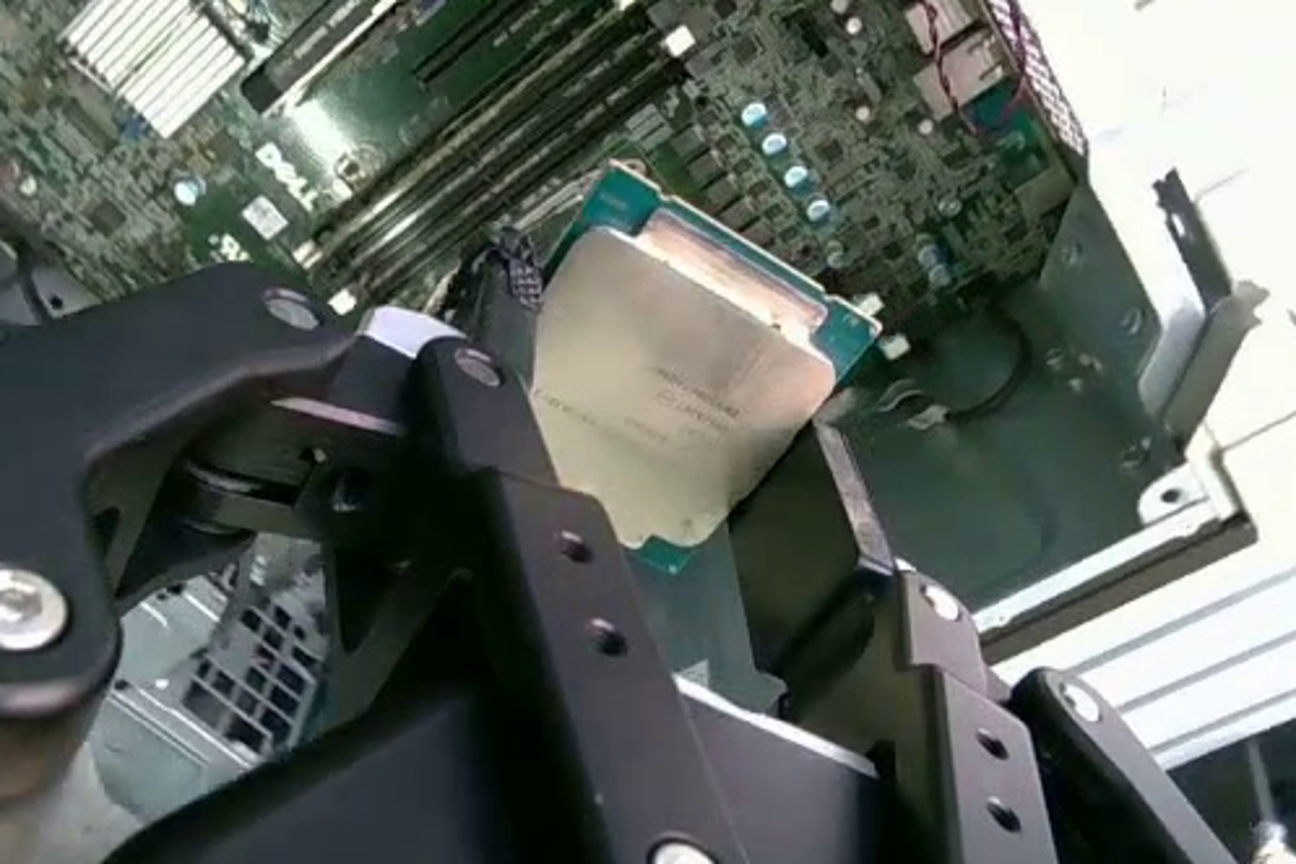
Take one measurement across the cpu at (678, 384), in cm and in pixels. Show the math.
Physical span ≈ 4.4 cm
Opposite edges: (542, 292), (781, 455)
Apparent span = sqrt((781 - 542)^2 + (455 - 292)^2) = 289 px
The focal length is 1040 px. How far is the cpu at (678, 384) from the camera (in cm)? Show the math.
Depth = focal length * physical span / apparent span = 1040 * 4.4 / 289 = 15.8 cm
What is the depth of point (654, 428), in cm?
15.3
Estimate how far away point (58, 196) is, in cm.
37.0
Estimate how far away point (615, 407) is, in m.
0.152
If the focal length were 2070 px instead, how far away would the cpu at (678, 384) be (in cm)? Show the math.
Depth = focal length * physical span / apparent span = 2070 * 4.4 / 289 = 31.5 cm
